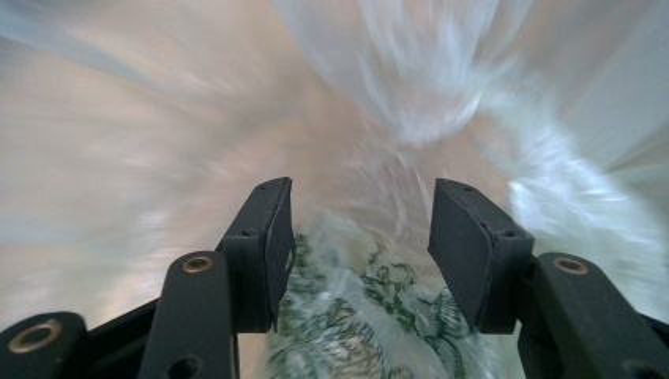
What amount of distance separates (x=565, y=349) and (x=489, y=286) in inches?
0.91

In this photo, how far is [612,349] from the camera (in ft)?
0.160

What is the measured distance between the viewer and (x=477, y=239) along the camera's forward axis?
81 millimetres

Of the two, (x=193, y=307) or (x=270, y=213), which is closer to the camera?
(x=193, y=307)

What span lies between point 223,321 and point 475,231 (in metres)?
0.060

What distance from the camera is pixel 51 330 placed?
0.056 meters

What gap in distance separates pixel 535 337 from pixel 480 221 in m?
0.026

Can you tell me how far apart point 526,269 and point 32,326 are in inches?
3.71

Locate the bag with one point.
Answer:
(371,308)

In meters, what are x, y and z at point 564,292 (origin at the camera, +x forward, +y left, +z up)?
(0.060, -0.041, -0.018)

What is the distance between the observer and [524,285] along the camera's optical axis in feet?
0.237

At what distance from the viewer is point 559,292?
60 mm

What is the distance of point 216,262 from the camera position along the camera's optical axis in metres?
0.070

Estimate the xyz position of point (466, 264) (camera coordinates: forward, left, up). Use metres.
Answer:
(0.087, -0.033, -0.019)

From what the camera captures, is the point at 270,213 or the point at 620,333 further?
the point at 270,213

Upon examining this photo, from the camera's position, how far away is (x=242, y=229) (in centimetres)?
7.9

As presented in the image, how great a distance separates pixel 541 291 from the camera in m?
0.065
